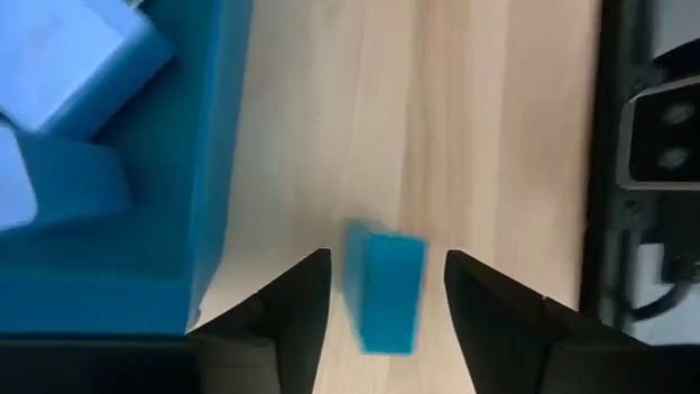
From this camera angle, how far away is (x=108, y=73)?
127 mm

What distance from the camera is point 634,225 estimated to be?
173 mm

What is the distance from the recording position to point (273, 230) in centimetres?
16.2

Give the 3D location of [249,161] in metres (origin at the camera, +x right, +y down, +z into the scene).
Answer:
(-0.044, -0.016, 0.161)

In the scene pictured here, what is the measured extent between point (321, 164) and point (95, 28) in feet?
0.311

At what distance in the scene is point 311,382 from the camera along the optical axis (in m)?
0.082

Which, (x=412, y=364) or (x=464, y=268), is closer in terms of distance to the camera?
(x=464, y=268)

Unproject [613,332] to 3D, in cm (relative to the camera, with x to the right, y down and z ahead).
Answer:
(4.4, 2.3, 6.0)

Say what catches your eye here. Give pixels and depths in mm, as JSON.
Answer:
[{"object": "block", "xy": [384, 289], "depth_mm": 109}]

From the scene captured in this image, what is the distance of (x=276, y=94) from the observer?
162mm

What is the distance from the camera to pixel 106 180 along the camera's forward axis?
0.137m

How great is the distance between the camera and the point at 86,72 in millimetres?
125

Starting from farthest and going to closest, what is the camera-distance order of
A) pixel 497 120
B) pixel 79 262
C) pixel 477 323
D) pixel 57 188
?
1. pixel 497 120
2. pixel 79 262
3. pixel 57 188
4. pixel 477 323

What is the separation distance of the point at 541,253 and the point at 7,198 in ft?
0.676

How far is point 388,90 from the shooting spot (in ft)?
0.553

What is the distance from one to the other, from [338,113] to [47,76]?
0.106 metres

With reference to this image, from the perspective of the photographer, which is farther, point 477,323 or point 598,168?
point 598,168

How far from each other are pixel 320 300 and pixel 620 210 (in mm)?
164
